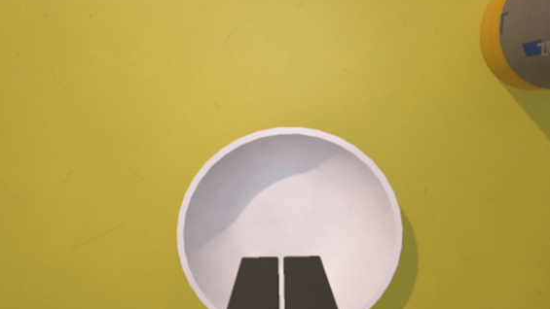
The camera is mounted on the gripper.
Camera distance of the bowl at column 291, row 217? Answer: 17.9 cm.
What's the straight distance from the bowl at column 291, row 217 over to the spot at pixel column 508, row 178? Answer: 12.3 cm.
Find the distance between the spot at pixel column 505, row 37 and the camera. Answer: 14.9 cm.
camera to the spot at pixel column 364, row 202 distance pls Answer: 16.6 cm.
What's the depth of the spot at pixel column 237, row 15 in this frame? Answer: 16.6 cm.
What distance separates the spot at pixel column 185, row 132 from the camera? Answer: 17.6 cm.
